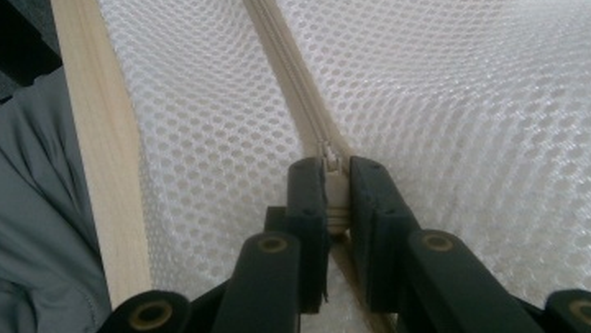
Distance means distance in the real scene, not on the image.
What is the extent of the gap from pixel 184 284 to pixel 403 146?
0.07 metres

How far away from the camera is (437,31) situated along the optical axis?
0.12 metres

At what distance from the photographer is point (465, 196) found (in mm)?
90

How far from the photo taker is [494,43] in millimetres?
106

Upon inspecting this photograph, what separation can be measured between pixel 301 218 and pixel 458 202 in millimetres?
45

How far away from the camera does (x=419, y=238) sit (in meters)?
0.07

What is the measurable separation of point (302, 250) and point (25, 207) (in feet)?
0.68

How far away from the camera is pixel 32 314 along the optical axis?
201mm

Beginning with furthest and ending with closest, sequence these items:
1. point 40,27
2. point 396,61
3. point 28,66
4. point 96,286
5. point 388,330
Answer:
point 40,27, point 28,66, point 96,286, point 396,61, point 388,330

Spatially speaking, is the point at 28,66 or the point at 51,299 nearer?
the point at 51,299

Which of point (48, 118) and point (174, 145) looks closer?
point (174, 145)

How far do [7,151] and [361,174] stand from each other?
236 mm

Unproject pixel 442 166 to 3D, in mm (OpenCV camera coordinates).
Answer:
(39, 0, 93)

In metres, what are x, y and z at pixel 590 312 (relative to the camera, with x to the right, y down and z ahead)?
(0.045, 0.022, 0.053)

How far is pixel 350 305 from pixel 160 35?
0.360ft

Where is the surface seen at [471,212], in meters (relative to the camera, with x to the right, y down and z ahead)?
(0.045, 0.012, 0.090)

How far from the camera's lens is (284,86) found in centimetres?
11.1

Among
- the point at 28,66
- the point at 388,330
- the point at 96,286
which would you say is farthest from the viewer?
the point at 28,66

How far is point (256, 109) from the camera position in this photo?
10.7cm

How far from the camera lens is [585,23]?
124mm

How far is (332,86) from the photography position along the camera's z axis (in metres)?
0.11

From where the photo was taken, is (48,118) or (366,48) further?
(48,118)

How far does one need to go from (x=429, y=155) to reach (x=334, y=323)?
0.05m
